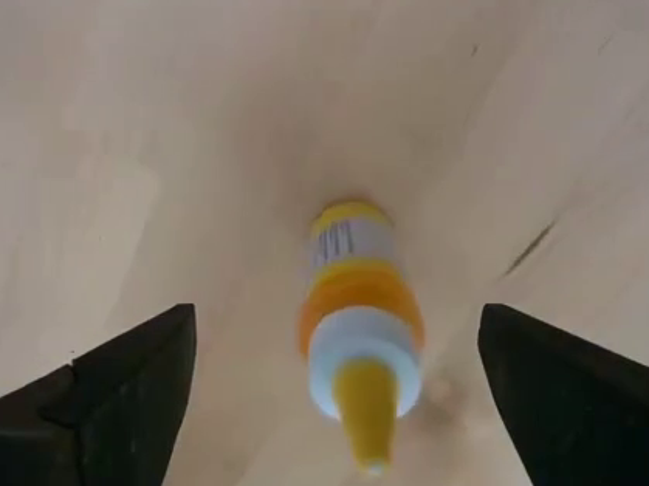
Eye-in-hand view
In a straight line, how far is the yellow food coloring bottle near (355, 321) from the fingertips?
That's about 16 millimetres.
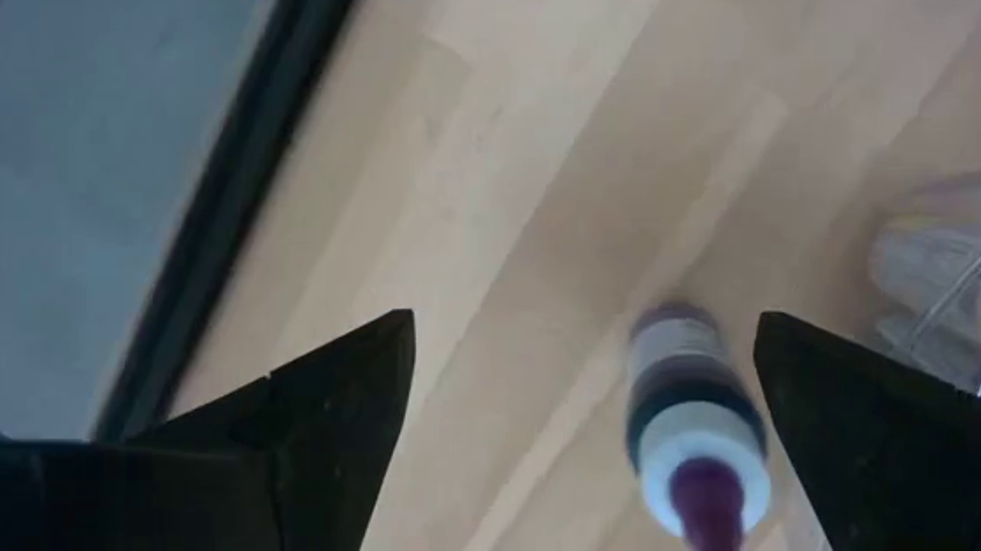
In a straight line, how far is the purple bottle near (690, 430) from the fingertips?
That's about 40 millimetres.
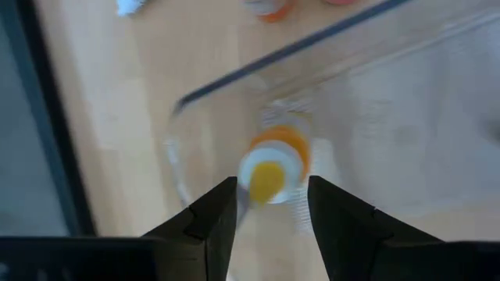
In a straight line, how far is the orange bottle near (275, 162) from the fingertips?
That's about 11 millimetres.
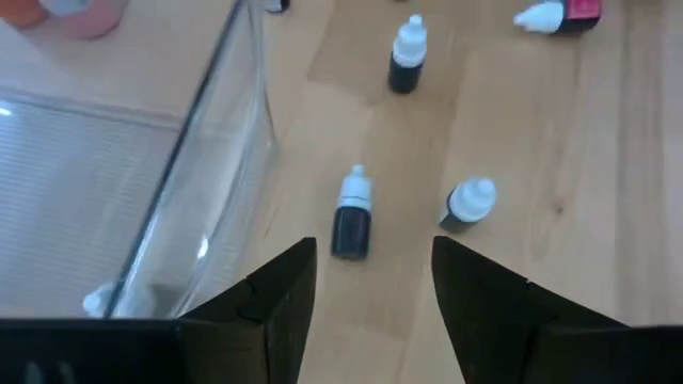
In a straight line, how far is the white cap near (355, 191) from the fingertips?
That's about 69 millimetres.
